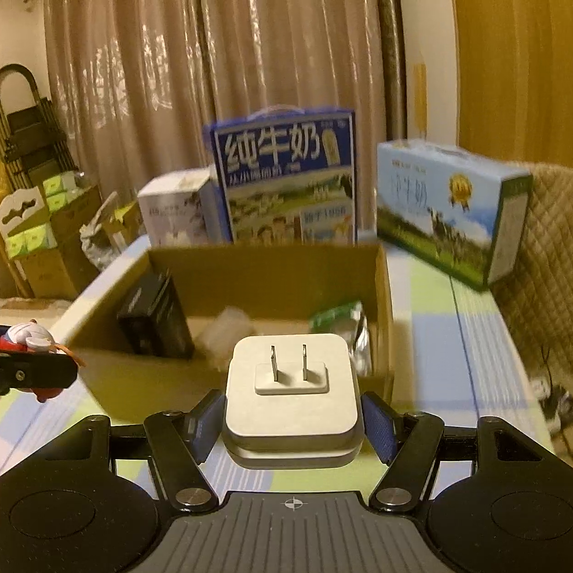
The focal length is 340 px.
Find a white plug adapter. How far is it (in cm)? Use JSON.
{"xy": [292, 413], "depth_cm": 12.2}
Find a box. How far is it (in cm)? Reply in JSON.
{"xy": [454, 207], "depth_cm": 48.8}
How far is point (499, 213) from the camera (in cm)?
42.5
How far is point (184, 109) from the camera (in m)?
1.37
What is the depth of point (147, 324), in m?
0.35
